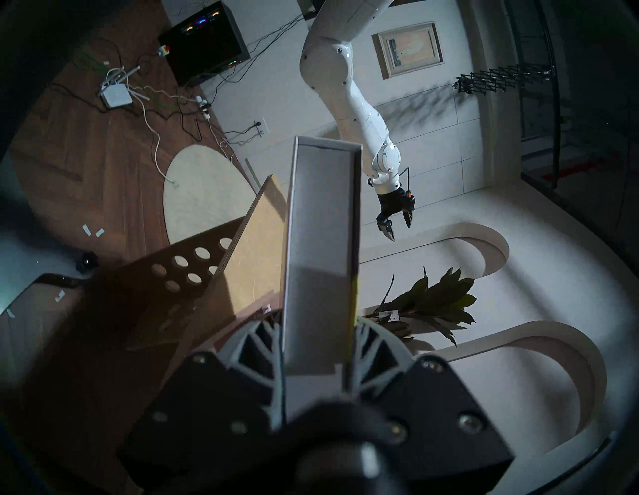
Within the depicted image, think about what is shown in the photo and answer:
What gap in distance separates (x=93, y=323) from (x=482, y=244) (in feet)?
9.537

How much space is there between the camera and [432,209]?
2.691 meters

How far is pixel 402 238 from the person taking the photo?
2.515 meters

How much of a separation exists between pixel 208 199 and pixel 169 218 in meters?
0.453

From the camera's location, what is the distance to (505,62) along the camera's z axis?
176.7 centimetres

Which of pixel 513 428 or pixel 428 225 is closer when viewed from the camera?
pixel 513 428

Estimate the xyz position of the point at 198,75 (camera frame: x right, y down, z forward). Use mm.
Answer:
(-897, -1324, 1652)

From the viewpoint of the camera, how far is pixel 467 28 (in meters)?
1.717

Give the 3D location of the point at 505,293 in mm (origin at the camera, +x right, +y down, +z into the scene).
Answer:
(1373, 327, 1603)

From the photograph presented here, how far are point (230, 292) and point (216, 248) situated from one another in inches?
19.82

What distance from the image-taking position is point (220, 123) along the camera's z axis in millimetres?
2247

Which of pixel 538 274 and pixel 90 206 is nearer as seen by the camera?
pixel 90 206

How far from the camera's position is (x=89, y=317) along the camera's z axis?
0.712 meters

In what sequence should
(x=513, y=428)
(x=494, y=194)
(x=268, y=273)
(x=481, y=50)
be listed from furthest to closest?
1. (x=494, y=194)
2. (x=481, y=50)
3. (x=513, y=428)
4. (x=268, y=273)

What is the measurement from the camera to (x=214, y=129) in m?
2.101

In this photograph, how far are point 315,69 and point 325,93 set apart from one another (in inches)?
2.27

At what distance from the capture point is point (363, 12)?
33.9cm

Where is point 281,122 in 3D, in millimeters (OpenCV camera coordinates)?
(-330, -1207, 2251)

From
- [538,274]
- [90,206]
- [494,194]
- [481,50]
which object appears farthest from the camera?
[494,194]

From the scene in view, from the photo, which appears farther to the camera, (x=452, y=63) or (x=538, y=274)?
(x=452, y=63)

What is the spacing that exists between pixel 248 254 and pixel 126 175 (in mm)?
1043

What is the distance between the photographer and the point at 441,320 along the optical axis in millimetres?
1593

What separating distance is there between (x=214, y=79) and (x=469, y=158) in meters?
2.692
